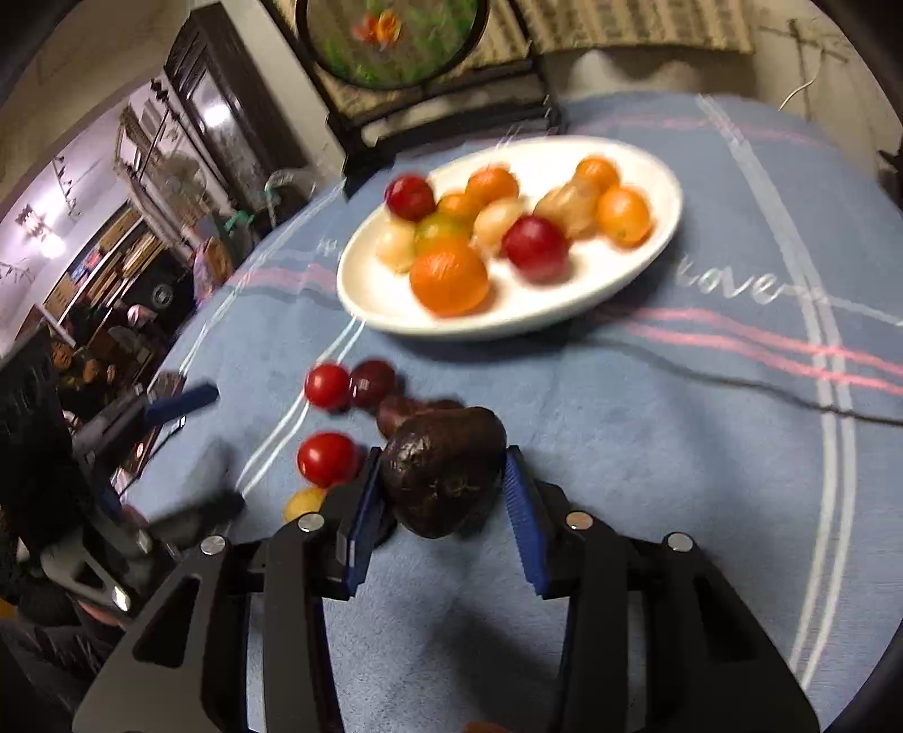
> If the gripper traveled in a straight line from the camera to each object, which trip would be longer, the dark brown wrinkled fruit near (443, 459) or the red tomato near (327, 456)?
The red tomato.
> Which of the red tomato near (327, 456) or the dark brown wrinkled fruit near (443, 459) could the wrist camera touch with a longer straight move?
The red tomato.
